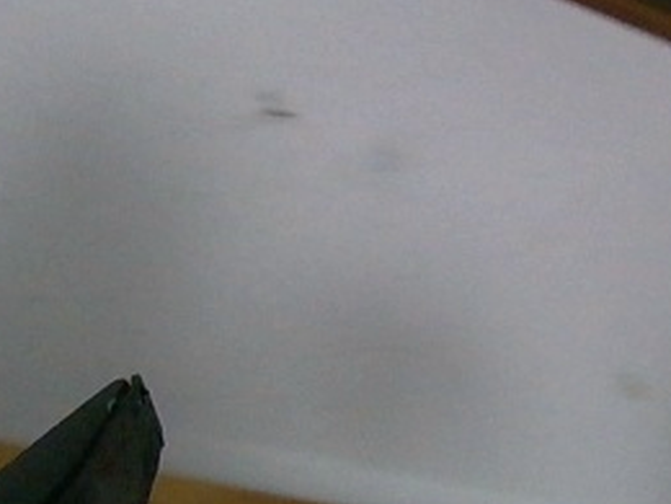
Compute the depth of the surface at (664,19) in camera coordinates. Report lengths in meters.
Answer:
0.412 m.
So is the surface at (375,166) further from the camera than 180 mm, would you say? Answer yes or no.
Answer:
Yes
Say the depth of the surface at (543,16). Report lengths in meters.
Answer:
0.416 m.
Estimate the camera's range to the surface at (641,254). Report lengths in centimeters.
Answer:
Looks like 38.8 cm.
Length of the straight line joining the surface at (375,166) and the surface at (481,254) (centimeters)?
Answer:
About 4.9 cm apart.
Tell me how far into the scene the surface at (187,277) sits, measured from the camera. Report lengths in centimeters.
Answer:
It's roughly 32.6 cm from the lens.
